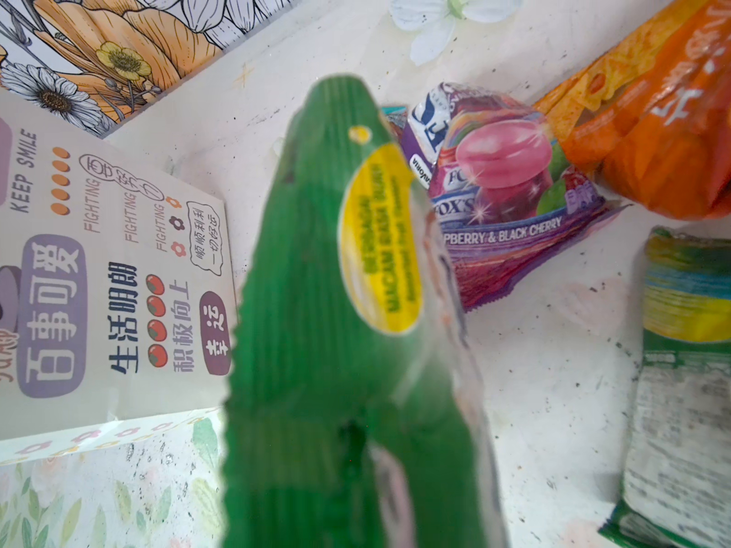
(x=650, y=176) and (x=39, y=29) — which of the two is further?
(x=39, y=29)

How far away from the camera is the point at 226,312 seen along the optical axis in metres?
0.285

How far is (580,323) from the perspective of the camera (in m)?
0.183

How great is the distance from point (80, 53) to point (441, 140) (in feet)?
1.839

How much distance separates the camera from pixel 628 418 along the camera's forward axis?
164mm

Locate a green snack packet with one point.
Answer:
(322, 308)

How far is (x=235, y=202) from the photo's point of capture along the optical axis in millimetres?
343

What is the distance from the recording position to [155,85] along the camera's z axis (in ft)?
1.634

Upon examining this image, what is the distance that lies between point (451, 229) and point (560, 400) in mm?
116

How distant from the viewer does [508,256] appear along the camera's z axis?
16.1cm

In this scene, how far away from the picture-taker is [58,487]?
0.377 m

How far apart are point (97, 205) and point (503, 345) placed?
11.42 inches

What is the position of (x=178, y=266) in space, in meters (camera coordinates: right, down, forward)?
(-0.156, -0.005, 0.251)

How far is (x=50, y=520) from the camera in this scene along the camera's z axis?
0.369 m

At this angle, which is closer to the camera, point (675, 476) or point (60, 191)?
point (675, 476)

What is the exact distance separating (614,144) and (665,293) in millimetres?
76

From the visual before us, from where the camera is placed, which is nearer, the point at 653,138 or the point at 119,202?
the point at 653,138

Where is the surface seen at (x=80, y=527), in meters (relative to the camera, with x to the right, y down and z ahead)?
(-0.340, 0.282, 0.340)
